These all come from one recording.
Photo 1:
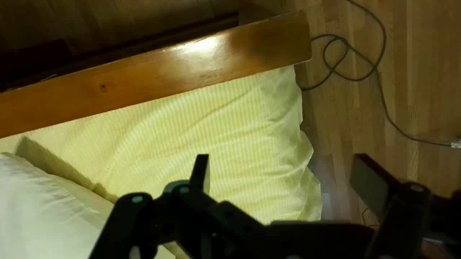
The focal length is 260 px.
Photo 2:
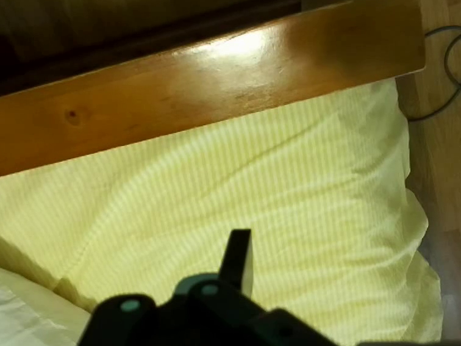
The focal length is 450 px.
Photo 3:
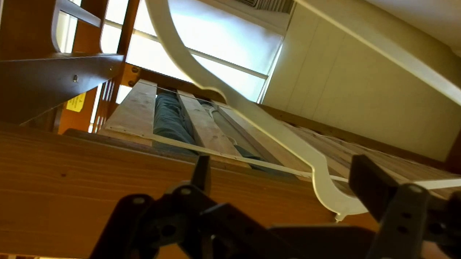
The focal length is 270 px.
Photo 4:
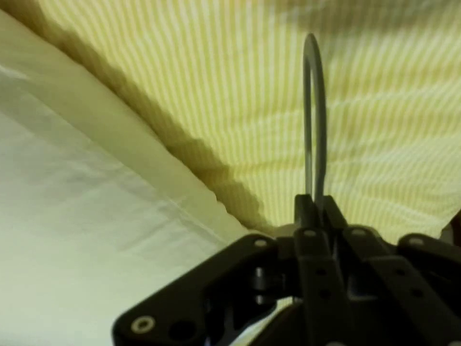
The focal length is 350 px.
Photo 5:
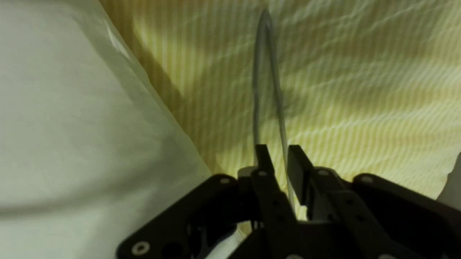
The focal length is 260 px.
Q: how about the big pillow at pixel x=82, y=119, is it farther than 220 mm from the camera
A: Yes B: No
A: B
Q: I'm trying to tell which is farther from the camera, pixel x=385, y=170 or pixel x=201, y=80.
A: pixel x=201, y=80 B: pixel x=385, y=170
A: B
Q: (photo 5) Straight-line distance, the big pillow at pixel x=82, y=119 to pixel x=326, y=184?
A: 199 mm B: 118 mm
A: B
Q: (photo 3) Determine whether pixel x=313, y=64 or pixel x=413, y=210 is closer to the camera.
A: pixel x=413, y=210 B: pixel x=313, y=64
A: A
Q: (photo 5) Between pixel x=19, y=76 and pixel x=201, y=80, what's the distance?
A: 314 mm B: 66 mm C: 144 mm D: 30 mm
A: C
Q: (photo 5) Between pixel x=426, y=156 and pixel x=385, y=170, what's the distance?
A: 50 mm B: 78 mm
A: A
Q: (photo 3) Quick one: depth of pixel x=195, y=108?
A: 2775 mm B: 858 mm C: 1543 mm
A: B
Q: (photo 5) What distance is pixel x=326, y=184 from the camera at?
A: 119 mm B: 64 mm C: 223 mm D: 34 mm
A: A
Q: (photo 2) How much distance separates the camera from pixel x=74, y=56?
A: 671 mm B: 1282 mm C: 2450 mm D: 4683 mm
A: B
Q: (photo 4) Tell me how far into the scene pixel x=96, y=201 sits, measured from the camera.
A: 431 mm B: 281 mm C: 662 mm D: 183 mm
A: B
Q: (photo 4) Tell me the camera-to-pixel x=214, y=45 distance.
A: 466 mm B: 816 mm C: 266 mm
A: C
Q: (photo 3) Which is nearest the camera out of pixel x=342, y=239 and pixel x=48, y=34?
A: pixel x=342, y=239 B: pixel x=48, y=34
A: A
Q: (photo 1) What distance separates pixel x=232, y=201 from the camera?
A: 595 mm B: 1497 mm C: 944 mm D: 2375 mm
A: A
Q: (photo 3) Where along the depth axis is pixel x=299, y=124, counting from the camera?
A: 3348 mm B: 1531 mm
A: B
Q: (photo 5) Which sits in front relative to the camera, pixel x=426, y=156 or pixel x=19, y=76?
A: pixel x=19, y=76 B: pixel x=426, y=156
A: A
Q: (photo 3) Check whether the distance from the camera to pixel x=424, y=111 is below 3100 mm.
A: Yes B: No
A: A
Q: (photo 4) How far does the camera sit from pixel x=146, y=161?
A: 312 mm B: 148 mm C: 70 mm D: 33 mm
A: A
